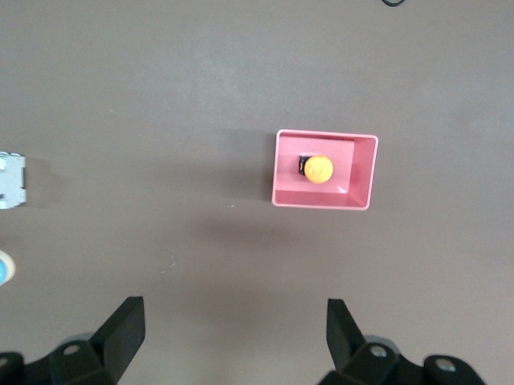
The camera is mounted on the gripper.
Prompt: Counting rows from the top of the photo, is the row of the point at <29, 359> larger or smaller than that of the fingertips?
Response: larger

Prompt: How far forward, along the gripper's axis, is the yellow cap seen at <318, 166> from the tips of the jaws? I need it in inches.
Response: 10.6 in

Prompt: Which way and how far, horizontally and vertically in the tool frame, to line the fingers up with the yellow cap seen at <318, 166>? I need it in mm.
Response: 94 mm to the right and 66 mm up

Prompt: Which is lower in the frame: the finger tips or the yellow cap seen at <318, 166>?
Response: the finger tips

